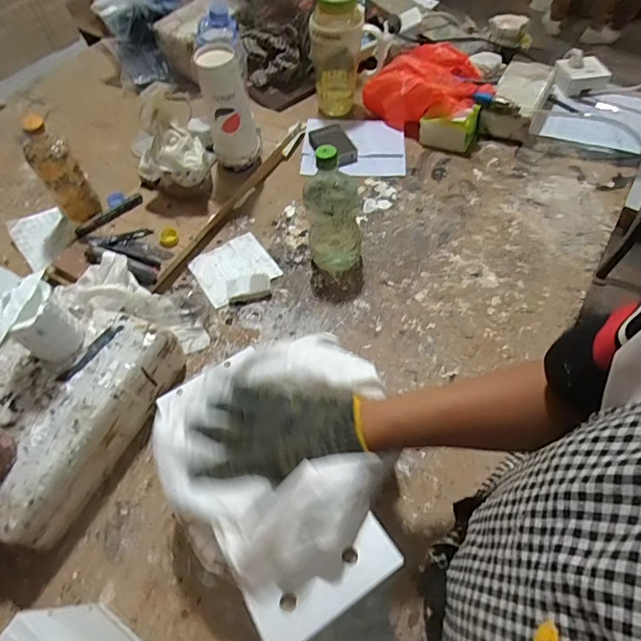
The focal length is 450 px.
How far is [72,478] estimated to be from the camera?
0.51 m

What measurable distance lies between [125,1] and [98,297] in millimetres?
801

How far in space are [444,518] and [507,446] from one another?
157mm

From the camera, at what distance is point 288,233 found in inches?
32.44

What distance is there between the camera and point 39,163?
717 mm

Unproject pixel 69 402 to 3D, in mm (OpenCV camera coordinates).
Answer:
(-298, 97, 540)

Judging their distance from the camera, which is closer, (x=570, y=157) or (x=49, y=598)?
(x=49, y=598)

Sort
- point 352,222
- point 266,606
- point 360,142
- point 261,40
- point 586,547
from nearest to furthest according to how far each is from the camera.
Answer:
point 586,547 → point 266,606 → point 352,222 → point 360,142 → point 261,40

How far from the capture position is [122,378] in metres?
0.56

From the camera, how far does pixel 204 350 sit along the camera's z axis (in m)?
0.69

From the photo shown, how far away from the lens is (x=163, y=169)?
2.552 ft

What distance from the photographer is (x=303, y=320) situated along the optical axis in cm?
70.9

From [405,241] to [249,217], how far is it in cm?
29.1

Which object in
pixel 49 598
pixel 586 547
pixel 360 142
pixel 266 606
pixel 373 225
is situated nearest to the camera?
pixel 586 547

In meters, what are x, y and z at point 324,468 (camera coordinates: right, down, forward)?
(0.003, 0.130, 0.398)

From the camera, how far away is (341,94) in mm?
1021

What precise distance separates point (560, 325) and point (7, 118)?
1183 mm

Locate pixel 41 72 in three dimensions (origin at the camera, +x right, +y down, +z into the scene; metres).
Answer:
(-0.654, -0.581, 1.066)

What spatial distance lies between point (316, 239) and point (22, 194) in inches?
24.59

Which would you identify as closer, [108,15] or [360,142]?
[360,142]

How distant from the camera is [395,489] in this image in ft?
1.81

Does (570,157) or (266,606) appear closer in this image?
(266,606)

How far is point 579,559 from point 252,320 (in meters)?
0.55
